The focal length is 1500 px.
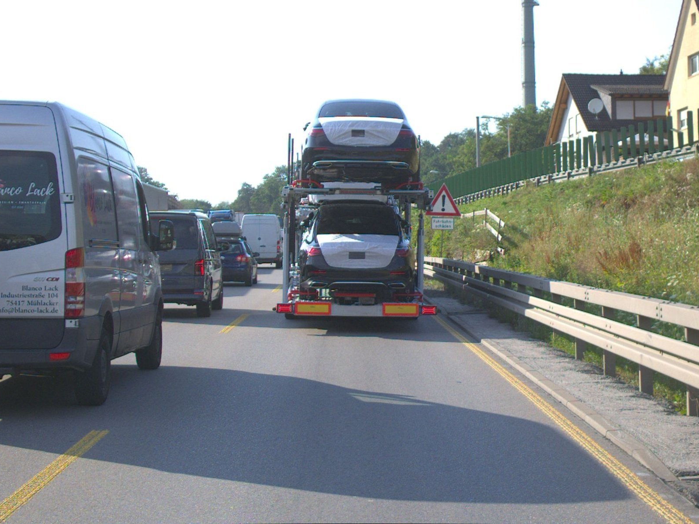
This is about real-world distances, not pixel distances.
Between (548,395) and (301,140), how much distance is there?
13779mm

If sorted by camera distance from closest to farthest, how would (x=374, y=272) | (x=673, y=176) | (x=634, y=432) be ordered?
(x=634, y=432)
(x=374, y=272)
(x=673, y=176)

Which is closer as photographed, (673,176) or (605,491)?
(605,491)

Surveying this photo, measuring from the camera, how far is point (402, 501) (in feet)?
28.8

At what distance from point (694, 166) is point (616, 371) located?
33216 mm

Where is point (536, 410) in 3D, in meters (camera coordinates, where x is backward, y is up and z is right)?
(-13.27, -1.31, 1.66)

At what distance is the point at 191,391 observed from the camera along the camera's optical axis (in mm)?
14693

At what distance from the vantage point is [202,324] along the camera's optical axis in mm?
25956

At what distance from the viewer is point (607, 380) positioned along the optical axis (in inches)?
610

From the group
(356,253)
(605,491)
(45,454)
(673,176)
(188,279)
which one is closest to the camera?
(605,491)

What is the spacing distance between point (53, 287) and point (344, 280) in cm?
1145

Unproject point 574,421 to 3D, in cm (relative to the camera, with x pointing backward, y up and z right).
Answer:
(-1243, -132, 187)

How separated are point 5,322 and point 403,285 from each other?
11.8m

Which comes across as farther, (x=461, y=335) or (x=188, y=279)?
(x=188, y=279)

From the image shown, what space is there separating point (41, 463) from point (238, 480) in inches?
59.6

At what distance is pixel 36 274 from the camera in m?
11.5

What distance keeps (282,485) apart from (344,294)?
15.1 meters

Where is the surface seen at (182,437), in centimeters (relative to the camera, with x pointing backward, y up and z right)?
(-1139, -133, -127)

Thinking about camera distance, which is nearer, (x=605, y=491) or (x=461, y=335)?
(x=605, y=491)

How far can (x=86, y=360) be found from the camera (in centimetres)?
1196

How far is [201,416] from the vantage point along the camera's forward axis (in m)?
12.6

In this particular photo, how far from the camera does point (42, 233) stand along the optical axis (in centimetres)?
1162

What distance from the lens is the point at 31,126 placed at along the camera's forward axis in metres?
11.8
